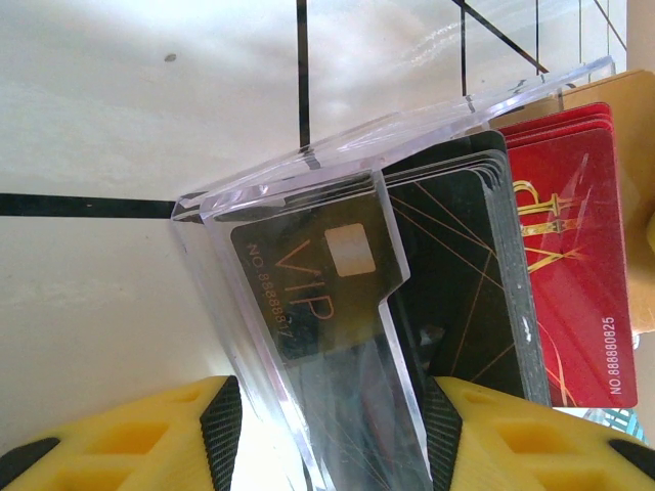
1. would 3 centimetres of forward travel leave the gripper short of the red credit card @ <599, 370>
No.
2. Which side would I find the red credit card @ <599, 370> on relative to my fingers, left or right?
right
